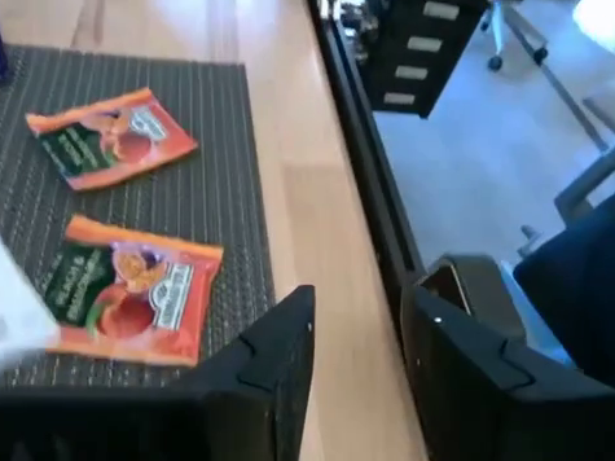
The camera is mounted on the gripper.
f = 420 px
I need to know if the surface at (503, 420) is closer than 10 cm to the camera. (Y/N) Y
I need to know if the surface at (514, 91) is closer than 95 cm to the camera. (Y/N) N
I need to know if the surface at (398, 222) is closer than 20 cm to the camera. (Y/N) N
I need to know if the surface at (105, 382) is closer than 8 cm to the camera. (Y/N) N
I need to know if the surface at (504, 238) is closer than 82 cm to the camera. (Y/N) N
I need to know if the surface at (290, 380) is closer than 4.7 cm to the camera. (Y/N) N
